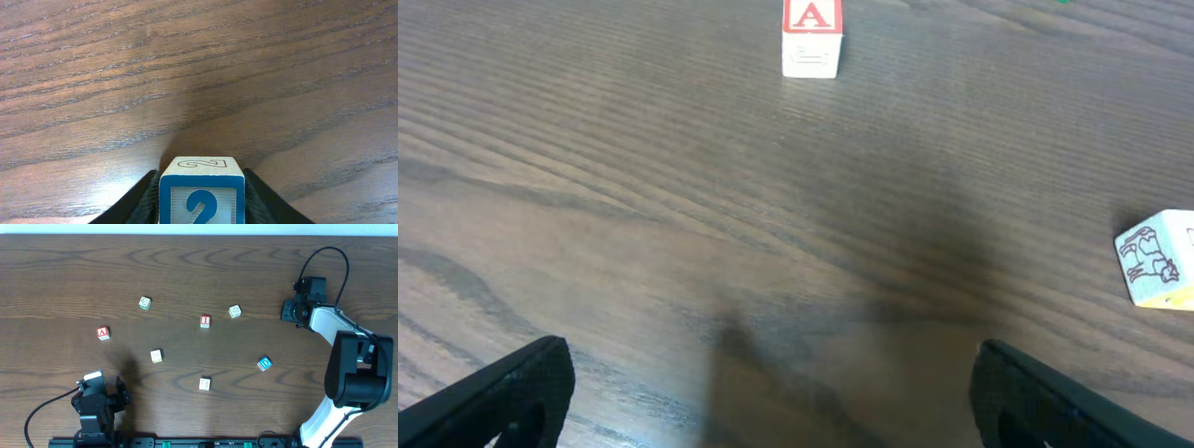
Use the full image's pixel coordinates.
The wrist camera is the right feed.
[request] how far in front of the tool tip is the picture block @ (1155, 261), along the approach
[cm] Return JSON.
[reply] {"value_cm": 7.2}
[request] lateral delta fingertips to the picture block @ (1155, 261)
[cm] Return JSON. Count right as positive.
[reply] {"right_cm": 15.3}
